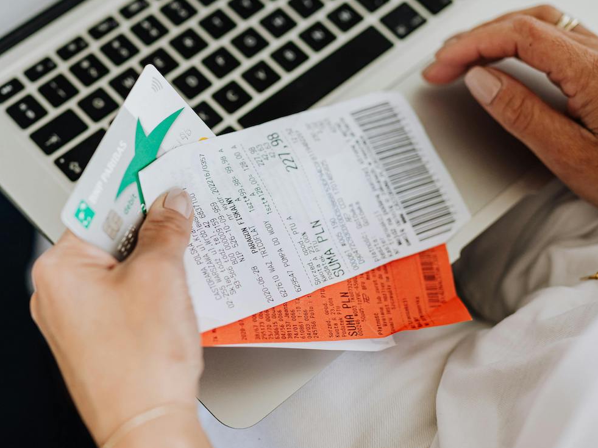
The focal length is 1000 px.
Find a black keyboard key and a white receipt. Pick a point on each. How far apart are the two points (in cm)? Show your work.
Black keyboard key: pixel (321, 78), depth: about 55.9 cm
White receipt: pixel (306, 204), depth: about 48.4 cm
Offset across the image: about 7.2 cm
Depth offset = 55.9 - 48.4 = 7.5 cm
Straight-line distance = sqrt(offset across the image^2 + depth offset^2) = sqrt(7.2^2 + 7.5^2) = 10.4 cm
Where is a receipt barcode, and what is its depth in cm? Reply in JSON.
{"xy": [405, 170], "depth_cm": 52.7}
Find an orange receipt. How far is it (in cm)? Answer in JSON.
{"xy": [358, 307], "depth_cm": 48.2}
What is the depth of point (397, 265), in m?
0.506
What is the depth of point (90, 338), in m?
0.404
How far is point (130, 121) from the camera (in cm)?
42.3
